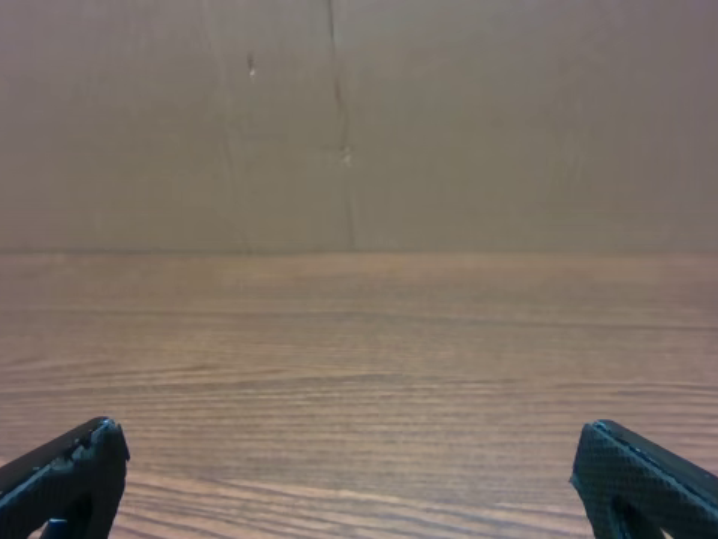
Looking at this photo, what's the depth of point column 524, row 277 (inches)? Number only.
21.9
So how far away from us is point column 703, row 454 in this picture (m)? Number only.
0.317
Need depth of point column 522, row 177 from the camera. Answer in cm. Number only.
57.4
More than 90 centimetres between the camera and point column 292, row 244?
No
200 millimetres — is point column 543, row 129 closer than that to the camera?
No
